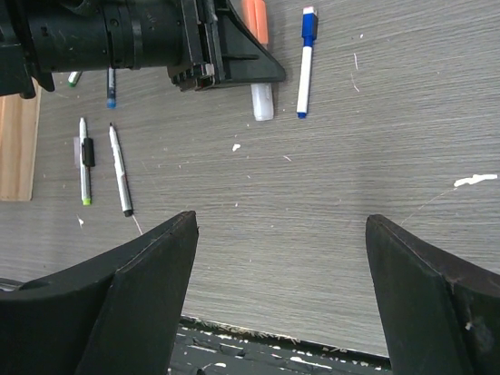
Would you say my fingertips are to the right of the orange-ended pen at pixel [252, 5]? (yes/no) yes
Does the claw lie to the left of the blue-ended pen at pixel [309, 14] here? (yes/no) yes
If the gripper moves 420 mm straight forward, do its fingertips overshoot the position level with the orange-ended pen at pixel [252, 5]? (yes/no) yes
